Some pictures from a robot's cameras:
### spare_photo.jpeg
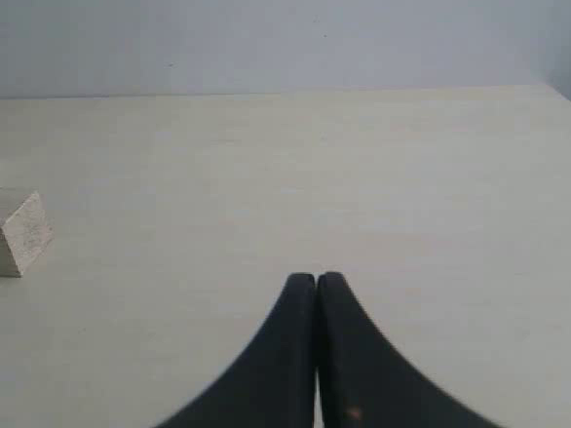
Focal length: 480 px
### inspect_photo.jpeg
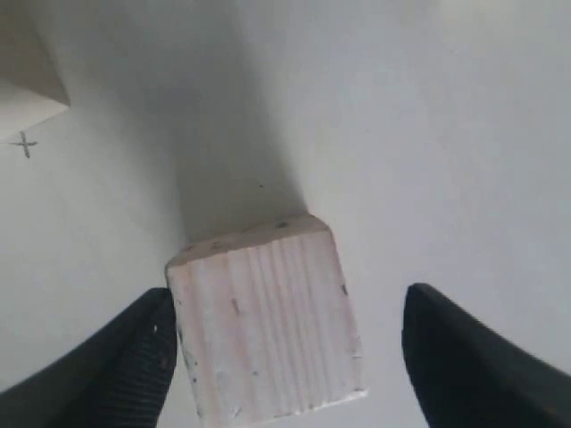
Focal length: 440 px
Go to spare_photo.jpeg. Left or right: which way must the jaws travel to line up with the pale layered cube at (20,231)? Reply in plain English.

The lateral correction needed for the pale layered cube at (20,231) is to the left.

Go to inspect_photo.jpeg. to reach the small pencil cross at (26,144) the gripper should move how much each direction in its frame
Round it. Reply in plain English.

To bring the fingertips to the small pencil cross at (26,144), the gripper must move 10 cm to the left, 3 cm up and 6 cm forward.

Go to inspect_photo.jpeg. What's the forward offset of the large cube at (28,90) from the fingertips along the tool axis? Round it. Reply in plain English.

Along where the gripper points, the separation between its tips and the large cube at (28,90) is 3 cm.

